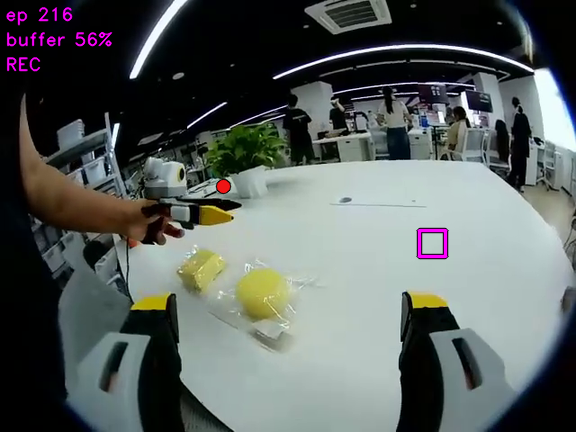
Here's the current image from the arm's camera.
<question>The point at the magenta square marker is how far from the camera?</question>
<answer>292 mm</answer>
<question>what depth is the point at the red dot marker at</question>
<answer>1270 mm</answer>
